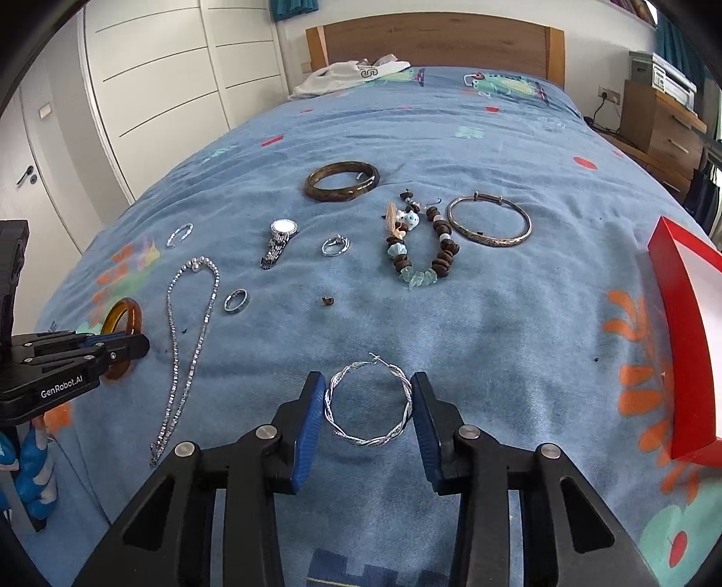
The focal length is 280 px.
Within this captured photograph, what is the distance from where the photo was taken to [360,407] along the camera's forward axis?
121mm

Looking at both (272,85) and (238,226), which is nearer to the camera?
(238,226)

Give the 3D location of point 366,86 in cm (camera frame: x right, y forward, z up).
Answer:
(-0.7, 97.4, 100.4)

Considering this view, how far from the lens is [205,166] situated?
432mm

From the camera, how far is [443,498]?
0.09m

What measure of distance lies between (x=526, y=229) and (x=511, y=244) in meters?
0.03

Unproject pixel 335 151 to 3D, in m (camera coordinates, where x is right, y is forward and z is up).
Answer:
(-0.042, 0.324, 0.205)

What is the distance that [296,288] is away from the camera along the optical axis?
17.7 cm

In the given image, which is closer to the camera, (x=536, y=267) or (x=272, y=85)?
(x=536, y=267)

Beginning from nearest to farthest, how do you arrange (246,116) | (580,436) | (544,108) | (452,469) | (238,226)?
(452,469) → (580,436) → (238,226) → (544,108) → (246,116)

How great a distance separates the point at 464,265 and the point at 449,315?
41mm

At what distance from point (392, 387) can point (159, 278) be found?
9.69 inches

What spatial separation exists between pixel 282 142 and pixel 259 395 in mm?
432

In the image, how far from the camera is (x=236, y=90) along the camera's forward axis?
1.10 metres

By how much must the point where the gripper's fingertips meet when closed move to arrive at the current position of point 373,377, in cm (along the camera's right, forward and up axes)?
(0.2, 0.0, 0.3)

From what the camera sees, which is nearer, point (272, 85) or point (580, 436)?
point (580, 436)

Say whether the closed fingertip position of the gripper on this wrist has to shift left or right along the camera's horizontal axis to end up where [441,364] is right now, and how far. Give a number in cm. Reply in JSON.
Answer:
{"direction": "right", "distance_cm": 3.4}

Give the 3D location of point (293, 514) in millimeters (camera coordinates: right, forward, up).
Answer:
(-32, 92, -89)

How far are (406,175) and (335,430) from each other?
238 millimetres

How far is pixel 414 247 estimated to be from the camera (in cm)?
18.2

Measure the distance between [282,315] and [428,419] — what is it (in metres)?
0.11

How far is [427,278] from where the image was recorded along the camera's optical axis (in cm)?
16.1

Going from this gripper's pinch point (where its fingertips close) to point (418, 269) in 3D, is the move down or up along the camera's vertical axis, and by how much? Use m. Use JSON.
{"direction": "up", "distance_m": 0.060}

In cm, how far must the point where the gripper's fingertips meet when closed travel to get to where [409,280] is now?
6.6

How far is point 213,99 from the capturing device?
0.98 metres

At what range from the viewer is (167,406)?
13.4 cm

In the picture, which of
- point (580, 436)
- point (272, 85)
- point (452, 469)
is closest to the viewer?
point (452, 469)
